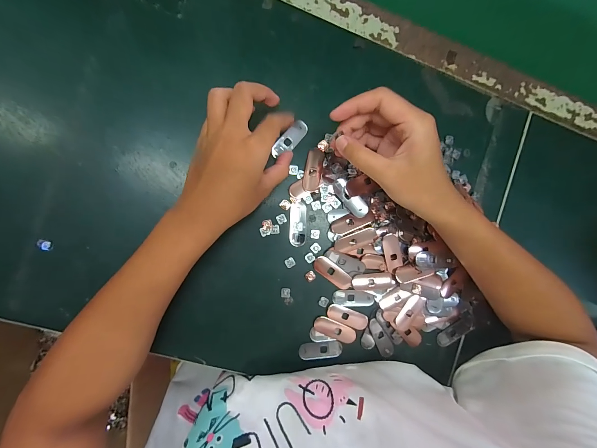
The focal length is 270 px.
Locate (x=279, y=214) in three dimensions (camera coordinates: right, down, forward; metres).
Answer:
(-0.021, -0.011, 0.300)

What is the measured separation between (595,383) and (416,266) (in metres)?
0.170

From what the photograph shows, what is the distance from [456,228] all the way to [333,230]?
0.121m

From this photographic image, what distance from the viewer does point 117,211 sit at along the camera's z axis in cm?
29.4

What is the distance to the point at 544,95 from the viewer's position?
0.345 m

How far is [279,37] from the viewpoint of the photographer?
299 mm

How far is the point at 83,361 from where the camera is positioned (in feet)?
0.741

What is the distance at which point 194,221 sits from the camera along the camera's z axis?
237 millimetres

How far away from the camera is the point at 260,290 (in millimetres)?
301

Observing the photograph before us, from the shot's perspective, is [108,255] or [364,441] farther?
[108,255]

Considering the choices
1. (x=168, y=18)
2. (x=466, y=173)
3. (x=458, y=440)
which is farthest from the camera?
(x=466, y=173)

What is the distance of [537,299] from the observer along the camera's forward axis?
26.0 cm

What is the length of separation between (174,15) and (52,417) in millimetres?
378

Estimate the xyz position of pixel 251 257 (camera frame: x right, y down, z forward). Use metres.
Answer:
(-0.052, 0.036, 0.300)

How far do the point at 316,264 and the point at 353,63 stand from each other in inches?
9.04

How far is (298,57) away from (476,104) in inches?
8.75

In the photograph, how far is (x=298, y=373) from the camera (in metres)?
0.277

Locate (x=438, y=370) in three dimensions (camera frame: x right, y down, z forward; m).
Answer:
(0.168, 0.177, 0.330)

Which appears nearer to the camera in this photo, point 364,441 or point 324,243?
point 364,441

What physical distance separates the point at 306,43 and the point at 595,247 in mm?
461

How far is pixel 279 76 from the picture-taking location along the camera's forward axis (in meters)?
0.301

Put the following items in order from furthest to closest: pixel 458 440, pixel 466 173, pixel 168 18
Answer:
pixel 466 173, pixel 168 18, pixel 458 440
